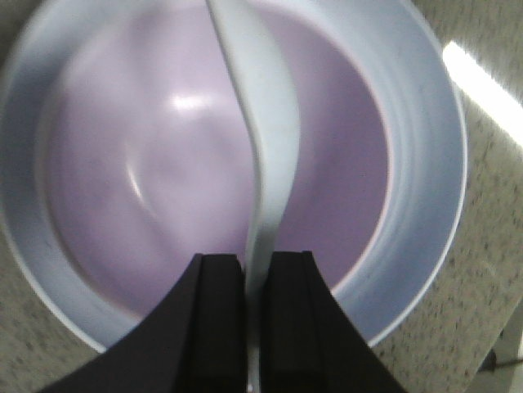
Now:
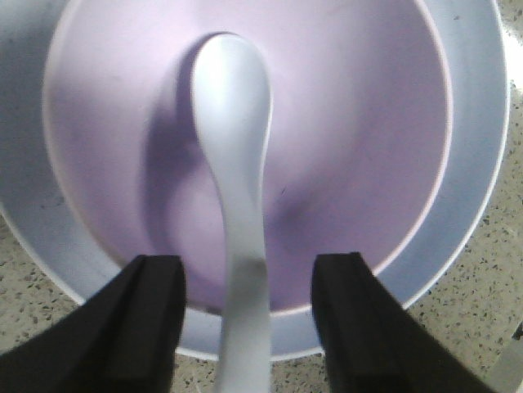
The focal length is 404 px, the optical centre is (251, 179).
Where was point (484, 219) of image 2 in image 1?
[449, 260]
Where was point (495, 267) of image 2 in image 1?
[461, 304]
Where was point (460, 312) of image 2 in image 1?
[429, 346]
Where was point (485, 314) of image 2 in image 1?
[451, 349]
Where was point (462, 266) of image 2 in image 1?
[430, 302]
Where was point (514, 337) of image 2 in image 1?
[479, 371]
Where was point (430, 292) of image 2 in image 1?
[400, 326]
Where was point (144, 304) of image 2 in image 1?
on the gripper
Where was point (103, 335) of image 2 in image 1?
on the gripper
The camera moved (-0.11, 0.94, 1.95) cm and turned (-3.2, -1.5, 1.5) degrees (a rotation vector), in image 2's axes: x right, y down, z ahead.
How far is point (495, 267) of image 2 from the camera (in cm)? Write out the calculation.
Match in image 1: (461, 304)
Lens distortion: small
Corrected for the turn = (461, 304) rotated by (3.2, 1.5, -1.5) degrees = (474, 276)
Parallax in x = 474 - 495 = -21 px
Pixels from centre = 474 - 251 = 223 px
Depth = (focal length · move right - pixels from centre · move ahead) / parallax = (404 · (-0.11) - 223 · 1.95) / (-21) = (-44.44 - 434.85) / (-21) = -479.29 / (-21) = 22.8 cm
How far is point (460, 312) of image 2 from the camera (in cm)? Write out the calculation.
Match in image 1: (429, 346)
Lens distortion: small
Corrected for the turn = (429, 346) rotated by (3.2, 1.5, -1.5) degrees = (442, 317)
Parallax in x = 442 - 460 = -18 px
Pixels from centre = 442 - 251 = 191 px
Depth = (focal length · move right - pixels from centre · move ahead) / parallax = (404 · (-0.11) - 191 · 1.95) / (-18) = (-44.44 - 372.45) / (-18) = -416.89 / (-18) = 23.2 cm
